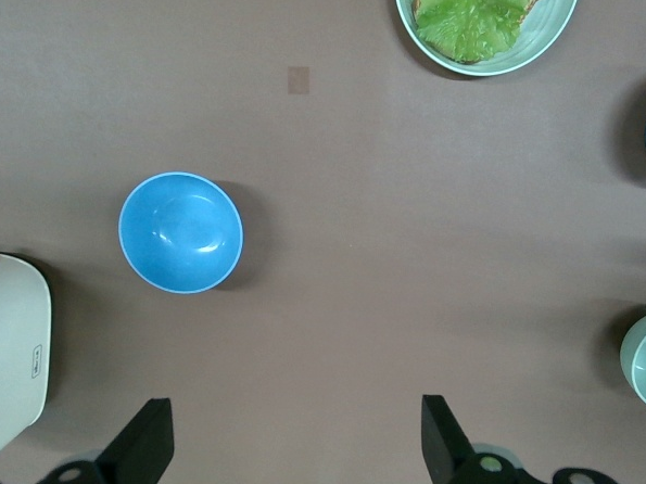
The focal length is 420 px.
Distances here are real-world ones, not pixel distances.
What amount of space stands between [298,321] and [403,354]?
0.144 metres

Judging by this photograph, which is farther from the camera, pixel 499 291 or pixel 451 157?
pixel 499 291

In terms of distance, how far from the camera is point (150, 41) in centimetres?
46.6

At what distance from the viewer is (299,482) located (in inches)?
23.06

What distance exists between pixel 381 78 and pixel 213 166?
21.8 cm

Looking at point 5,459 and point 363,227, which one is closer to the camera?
point 363,227

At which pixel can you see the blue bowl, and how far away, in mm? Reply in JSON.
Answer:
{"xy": [179, 233], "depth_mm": 504}

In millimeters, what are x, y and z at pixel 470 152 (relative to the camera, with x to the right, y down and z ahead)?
(173, -105, 493)

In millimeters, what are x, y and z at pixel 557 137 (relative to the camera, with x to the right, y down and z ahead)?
(275, -123, 490)

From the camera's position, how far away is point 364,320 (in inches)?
21.10

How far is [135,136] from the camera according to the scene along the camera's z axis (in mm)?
487

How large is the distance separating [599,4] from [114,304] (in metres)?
0.666

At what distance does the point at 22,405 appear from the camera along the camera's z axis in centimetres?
48.7

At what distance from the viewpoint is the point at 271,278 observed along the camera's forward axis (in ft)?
1.719

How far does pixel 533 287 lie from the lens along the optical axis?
0.528m

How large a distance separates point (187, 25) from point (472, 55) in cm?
31.3

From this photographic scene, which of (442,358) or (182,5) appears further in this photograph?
(442,358)

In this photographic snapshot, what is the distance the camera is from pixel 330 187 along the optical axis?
0.501 meters
